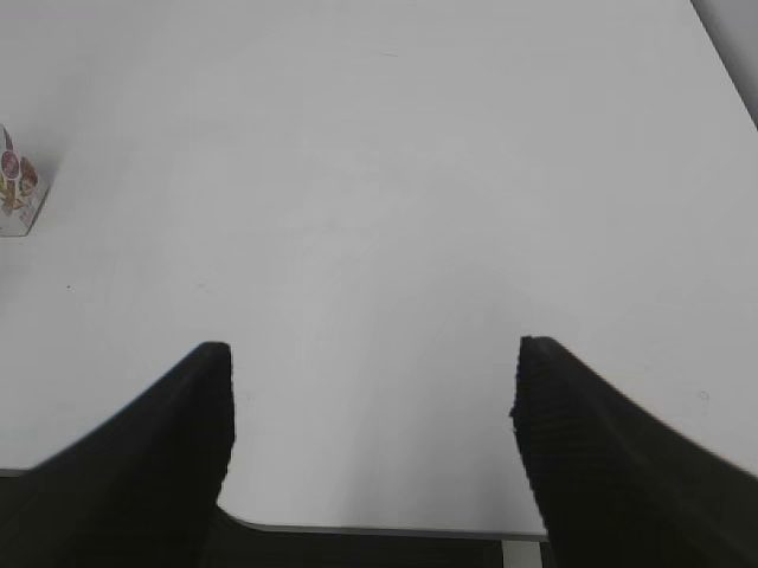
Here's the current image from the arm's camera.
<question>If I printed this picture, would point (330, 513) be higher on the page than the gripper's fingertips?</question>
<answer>No.</answer>
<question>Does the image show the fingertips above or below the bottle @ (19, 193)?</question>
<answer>Below.</answer>
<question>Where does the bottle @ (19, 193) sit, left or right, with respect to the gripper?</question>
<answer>Left.</answer>
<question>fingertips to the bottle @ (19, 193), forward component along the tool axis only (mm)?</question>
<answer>295 mm.</answer>
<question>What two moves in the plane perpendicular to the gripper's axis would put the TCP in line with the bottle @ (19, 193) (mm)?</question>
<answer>Left by 241 mm, then down by 51 mm.</answer>
